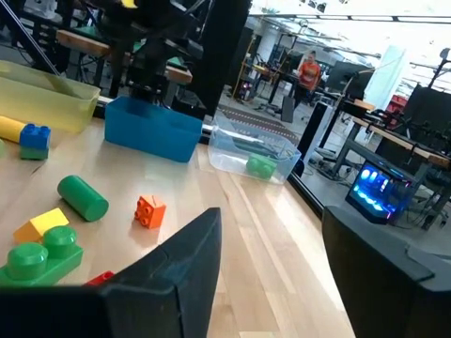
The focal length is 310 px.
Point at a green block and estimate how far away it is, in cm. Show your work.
Position in the image: (261, 165)
Edges: (247, 161), (273, 171)
Span in pixels = sqrt((273 - 247)^2 + (171 - 161)^2) = 28 px
Actual span: about 6.4 cm
Depth = focal length * actual span / span in pixels = 310 * 6.4 / 28 = 70.9 cm
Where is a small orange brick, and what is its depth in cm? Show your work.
Position in the image: (148, 215)
Edges: (145, 226), (154, 196)
Span in pixels = sqrt((154 - 145)^2 + (226 - 196)^2) = 31 px
Actual span: about 3.8 cm
Depth = focal length * actual span / span in pixels = 310 * 3.8 / 31 = 38.0 cm
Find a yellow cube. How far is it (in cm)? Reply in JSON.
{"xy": [30, 233], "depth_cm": 27.6}
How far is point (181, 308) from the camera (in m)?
0.06
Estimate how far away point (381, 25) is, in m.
4.56
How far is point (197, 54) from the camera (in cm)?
48.4
